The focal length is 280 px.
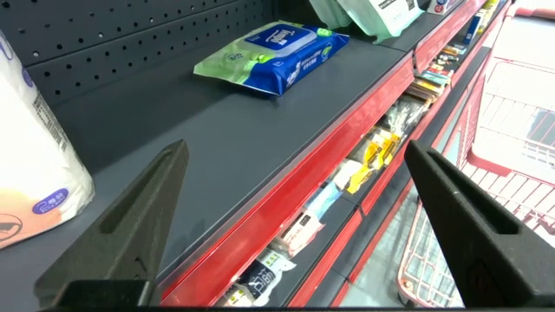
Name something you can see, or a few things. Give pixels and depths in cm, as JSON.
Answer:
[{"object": "shelf", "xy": [235, 165], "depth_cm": 27.4}]

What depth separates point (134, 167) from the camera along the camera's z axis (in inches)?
10.76

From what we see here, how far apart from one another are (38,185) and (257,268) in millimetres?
448

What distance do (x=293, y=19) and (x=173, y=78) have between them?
0.999ft

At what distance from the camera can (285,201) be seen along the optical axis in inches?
10.58

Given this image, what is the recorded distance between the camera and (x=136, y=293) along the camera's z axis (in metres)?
0.061

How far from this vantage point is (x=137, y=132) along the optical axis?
12.31 inches

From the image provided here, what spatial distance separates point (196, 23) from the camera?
43.5 cm

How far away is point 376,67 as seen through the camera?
0.423 m

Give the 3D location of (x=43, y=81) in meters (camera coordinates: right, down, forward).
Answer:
(-0.269, -0.088, 0.315)

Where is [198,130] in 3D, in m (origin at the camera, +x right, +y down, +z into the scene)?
(-0.092, -0.031, 0.315)

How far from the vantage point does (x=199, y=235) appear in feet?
0.710

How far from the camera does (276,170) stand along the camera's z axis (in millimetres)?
268

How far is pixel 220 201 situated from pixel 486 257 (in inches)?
7.73

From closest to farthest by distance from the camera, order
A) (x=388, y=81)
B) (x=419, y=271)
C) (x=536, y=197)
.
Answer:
(x=388, y=81)
(x=536, y=197)
(x=419, y=271)

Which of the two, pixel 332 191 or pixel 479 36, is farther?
pixel 479 36

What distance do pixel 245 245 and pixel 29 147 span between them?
0.169 metres

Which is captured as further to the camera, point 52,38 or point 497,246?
point 52,38
